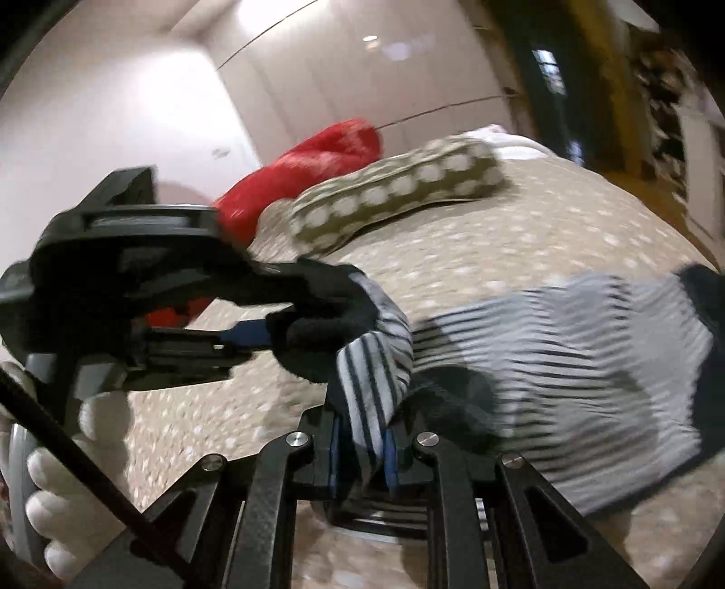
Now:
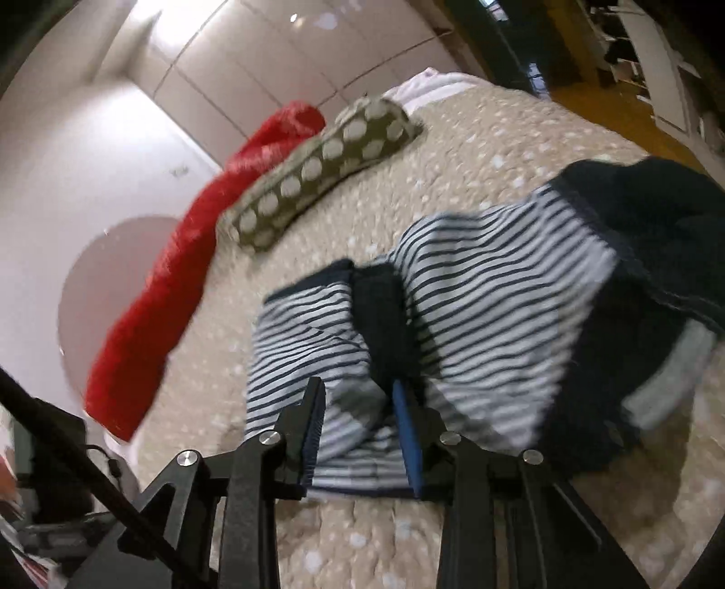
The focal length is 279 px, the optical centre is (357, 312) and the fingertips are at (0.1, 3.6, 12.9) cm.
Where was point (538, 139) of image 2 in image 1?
[640, 230]
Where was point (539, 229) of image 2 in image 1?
[674, 308]
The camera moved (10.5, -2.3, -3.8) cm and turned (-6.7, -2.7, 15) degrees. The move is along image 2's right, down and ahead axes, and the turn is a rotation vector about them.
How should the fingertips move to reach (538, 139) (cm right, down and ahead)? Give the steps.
In image 1: (640, 230)
Lens distortion: too large to triangulate
Depth ≈ 17.2 cm
Right of the camera ≈ 16.2 cm
Down from the camera ≈ -15.3 cm
Offset = (right, down, depth) - fingertips = (16.2, -15.3, 17.2) - (0.1, 3.6, 12.9) = (16.1, -18.9, 4.3) cm
Between the fingers? no
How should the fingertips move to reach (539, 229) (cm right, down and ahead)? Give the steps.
In image 1: (674, 308)
Lens distortion: too large to triangulate
Depth ≈ 11.1 cm
Right of the camera ≈ 9.0 cm
Down from the camera ≈ -4.1 cm
Offset = (right, down, depth) - fingertips = (9.0, -4.1, 11.1) - (0.1, 3.6, 12.9) = (8.9, -7.7, -1.8) cm
Between the fingers? no
